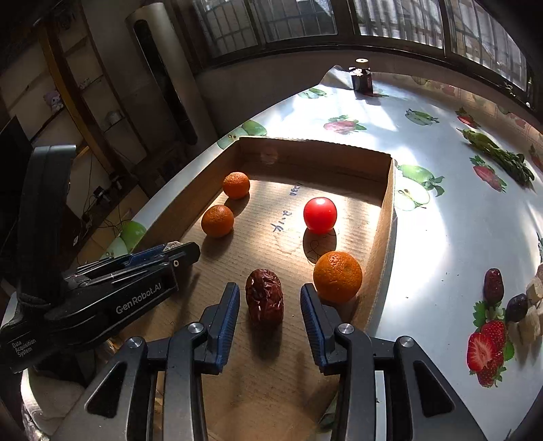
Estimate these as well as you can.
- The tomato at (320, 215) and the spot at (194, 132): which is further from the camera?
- The spot at (194, 132).
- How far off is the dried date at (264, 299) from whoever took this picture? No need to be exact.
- 5 inches.
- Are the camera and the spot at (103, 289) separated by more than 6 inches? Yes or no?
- No.
